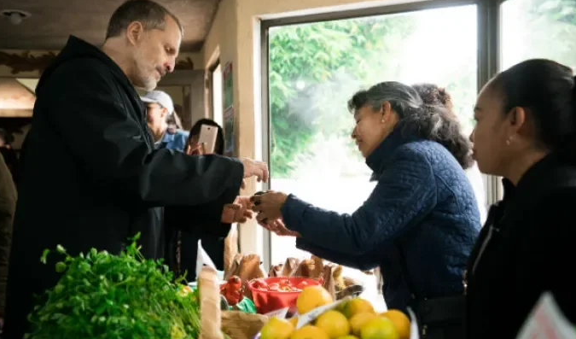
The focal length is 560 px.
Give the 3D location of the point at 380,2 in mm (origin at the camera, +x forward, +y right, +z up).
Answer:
(3016, 494, 892)

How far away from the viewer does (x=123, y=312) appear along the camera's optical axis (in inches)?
40.6

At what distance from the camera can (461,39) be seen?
2853mm

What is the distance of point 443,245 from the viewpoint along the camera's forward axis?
157cm

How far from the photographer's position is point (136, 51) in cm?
194

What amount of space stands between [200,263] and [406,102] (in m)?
1.20

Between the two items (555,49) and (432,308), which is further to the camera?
(555,49)

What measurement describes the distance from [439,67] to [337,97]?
2.15ft

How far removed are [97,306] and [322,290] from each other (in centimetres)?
48

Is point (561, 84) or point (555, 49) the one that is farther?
point (555, 49)

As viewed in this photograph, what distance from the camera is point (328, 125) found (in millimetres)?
3389

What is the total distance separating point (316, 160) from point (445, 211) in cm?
188

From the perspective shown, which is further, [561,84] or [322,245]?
[322,245]

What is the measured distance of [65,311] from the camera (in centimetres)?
106

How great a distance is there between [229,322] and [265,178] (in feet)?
1.89

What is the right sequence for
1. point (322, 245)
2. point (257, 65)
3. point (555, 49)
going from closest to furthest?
point (322, 245) → point (555, 49) → point (257, 65)

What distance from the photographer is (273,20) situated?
3326 millimetres

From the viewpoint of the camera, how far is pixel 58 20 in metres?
4.56

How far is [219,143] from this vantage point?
3.53 metres

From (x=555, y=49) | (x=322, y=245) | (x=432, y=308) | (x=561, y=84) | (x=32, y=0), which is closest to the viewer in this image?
(x=561, y=84)

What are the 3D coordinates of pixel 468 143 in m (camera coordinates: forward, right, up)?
(1.85, 0.59, 0.09)

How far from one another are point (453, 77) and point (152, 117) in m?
1.86

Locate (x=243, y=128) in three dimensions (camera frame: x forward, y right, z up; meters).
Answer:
(3.38, -0.27, 0.25)
